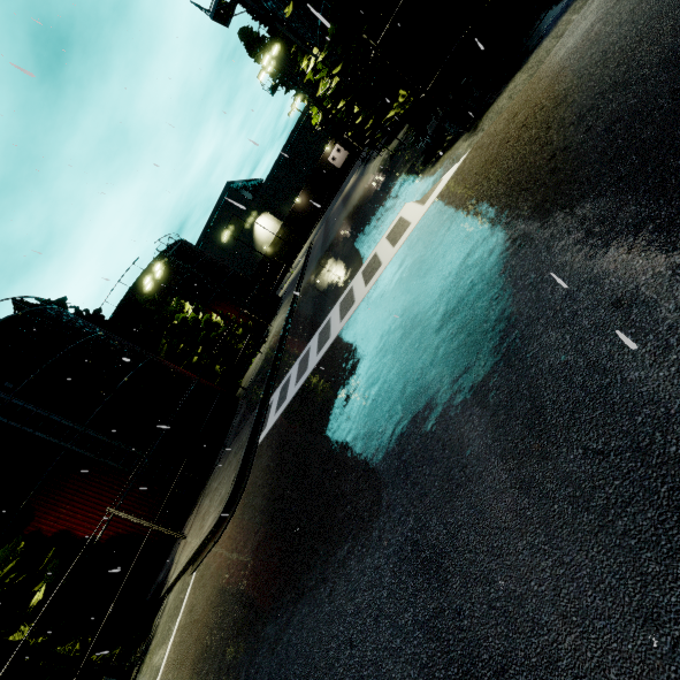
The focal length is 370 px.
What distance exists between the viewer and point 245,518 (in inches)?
375

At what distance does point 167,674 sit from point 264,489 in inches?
173

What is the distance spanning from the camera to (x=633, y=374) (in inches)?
104

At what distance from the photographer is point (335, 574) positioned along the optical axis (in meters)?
4.69

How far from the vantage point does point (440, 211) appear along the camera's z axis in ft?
28.4

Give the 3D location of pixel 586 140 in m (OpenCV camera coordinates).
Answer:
(3.27, -2.64, 4.78)

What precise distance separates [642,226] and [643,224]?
0.04ft

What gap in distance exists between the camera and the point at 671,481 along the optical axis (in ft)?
6.97

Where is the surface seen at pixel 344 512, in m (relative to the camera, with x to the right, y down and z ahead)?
(0.08, 2.48, 5.29)

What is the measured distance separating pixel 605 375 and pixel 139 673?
13.8 metres

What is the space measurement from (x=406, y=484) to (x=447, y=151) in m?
9.81

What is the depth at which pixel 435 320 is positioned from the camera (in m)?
5.92

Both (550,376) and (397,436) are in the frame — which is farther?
(397,436)

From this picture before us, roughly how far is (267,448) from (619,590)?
405 inches

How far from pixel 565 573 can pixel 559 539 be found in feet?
0.69

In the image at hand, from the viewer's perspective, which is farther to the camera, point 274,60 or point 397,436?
point 274,60

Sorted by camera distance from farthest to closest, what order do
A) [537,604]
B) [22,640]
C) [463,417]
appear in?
[22,640] → [463,417] → [537,604]

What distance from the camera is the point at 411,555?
3693 mm

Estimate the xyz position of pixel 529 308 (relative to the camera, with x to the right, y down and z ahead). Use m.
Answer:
(2.12, -0.35, 4.04)

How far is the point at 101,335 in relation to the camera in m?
22.4

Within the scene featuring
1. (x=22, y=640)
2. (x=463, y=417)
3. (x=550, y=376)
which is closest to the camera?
(x=550, y=376)

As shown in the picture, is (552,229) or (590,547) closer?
(590,547)

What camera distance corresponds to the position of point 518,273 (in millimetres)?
4580
